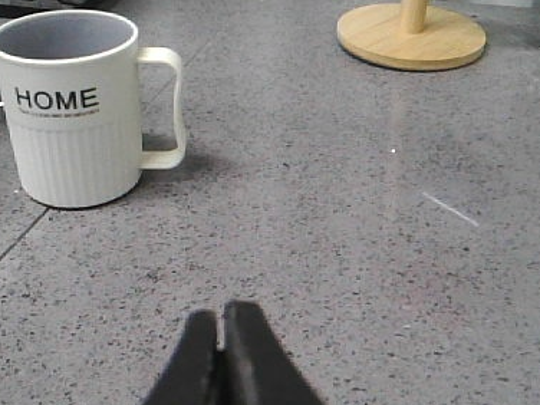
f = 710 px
**Question:** depth check: the point at column 32, row 211 beyond the point at column 250, row 356?
**Answer:** yes

**Question:** How much larger is the depth of the point at column 105, row 32 than that of the point at column 486, row 351? A rough figure will do. Tell me briefly.
**Answer:** Roughly 8 cm.

**Question:** The point at column 148, row 382 and the point at column 244, row 308: which of them is farther from the lens? Tell me briefly.
**Answer:** The point at column 148, row 382, by depth.

**Question:** In this picture, how far from the camera is the point at column 9, row 217? A rough figure will do. Tell me briefly.
**Answer:** About 40 cm.

